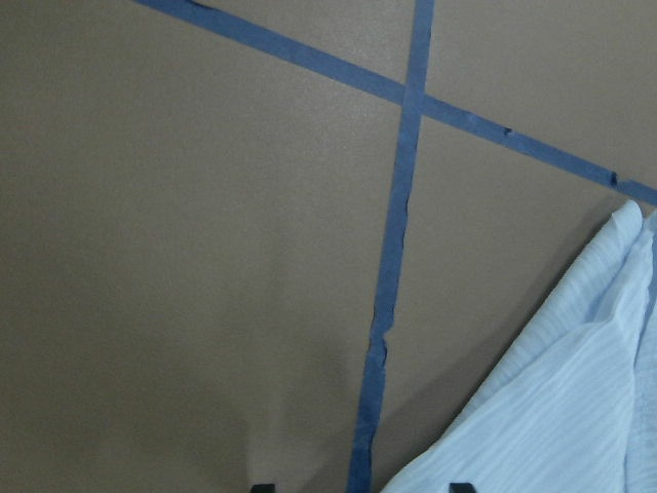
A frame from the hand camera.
With the point at x=94, y=465 as zero, what's the depth of the point at x=141, y=51?
(a) 0.044 m (b) 0.023 m
=> (b) 0.023 m
For the point at x=513, y=66 and the point at x=252, y=280, which is farther from the camera?
(a) the point at x=513, y=66 (b) the point at x=252, y=280
=> (a) the point at x=513, y=66
Tell me the distance from the viewpoint to the point at x=349, y=102.
(a) 0.116 m (b) 0.193 m
=> (b) 0.193 m
How far does the camera sit from the point at x=506, y=206?
(a) 0.217 m (b) 0.343 m (c) 0.540 m
=> (a) 0.217 m
Could you estimate how far the point at x=112, y=320 is from the camera?
(a) 0.241 m (b) 0.150 m
=> (b) 0.150 m
